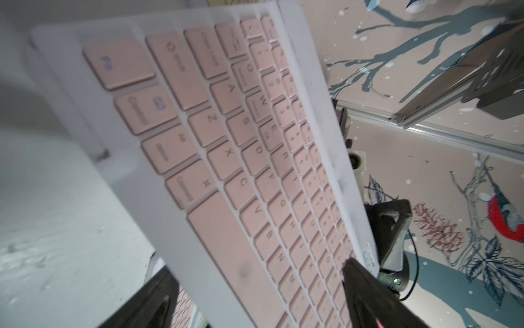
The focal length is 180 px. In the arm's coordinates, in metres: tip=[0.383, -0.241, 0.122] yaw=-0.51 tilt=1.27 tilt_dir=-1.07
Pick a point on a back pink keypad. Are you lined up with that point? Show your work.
Back pink keypad: at (233, 155)
Going straight down, the gripper lands at: (260, 264)
Gap right in the image ≈ 0.033 m (as if seen from straight overhead; perspective puts the point's pixel left of the landing spot)
Gap up in the image ≈ 0.035 m
Image right, in the arm's axes = (cos(yaw), sin(yaw)) = (cos(-0.51), sin(-0.51)) = (0.873, -0.488)
Image up, in the arm's axes = (-sin(yaw), cos(yaw)) = (0.488, 0.873)
Move = gap right × image right + gap up × image up = 0.033 × (0.873, -0.488) + 0.035 × (0.488, 0.873) = (0.046, 0.014) m
Goal = tip + move = (0.383, -0.241) + (0.046, 0.014) = (0.429, -0.227) m
Distance to move = √(0.046² + 0.014²) = 0.048 m
Lined up (within 0.02 m)? 0.048 ≥ 0.02, so no
